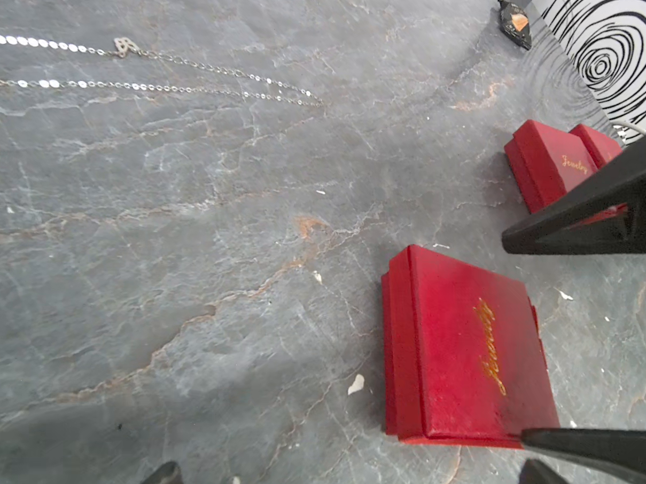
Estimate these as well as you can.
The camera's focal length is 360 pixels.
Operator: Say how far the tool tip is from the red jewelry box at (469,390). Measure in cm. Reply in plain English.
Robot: 8.1 centimetres from the fingertips.
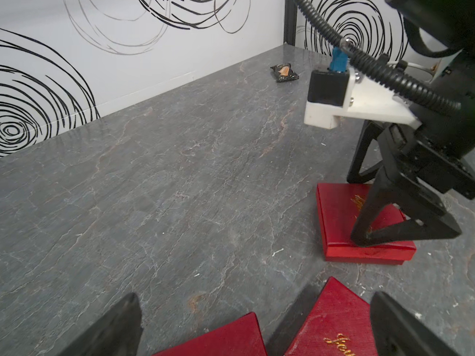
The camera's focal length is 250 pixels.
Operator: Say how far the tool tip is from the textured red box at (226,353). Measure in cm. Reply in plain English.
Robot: 12.4 centimetres from the fingertips.
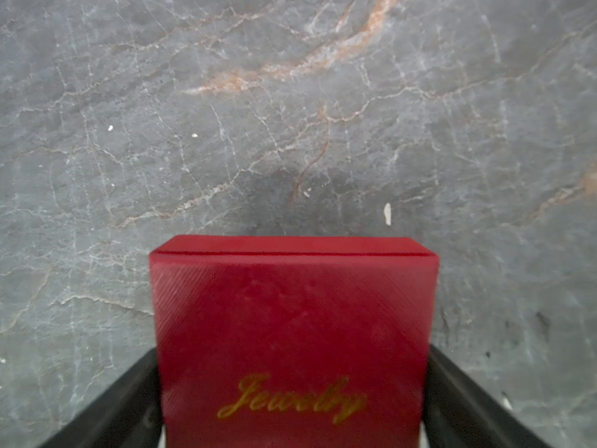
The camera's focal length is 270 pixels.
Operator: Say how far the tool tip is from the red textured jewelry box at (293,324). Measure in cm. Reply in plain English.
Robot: 2.7 centimetres from the fingertips.
